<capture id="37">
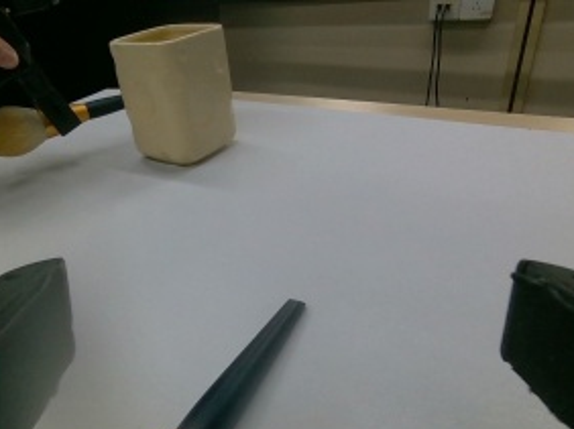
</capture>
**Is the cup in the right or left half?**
Left.

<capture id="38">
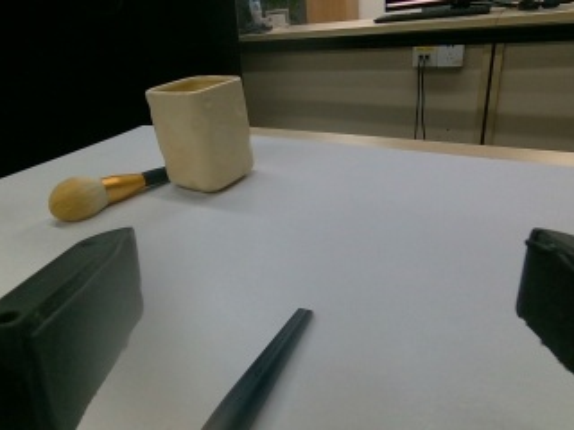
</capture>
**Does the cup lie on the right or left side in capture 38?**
Left.

